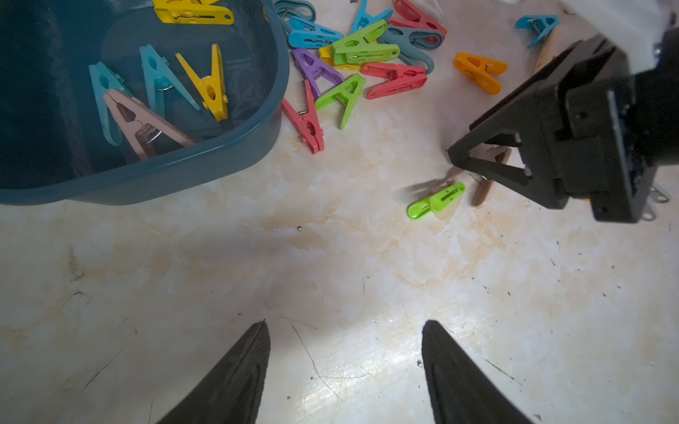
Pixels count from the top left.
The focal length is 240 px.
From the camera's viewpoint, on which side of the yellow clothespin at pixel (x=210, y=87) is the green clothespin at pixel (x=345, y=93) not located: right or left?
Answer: left
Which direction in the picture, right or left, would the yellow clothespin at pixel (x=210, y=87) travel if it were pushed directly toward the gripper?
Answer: right
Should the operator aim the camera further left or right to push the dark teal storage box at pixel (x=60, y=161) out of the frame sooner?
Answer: right
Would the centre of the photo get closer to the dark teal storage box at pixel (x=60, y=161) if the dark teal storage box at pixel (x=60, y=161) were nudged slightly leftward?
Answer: no
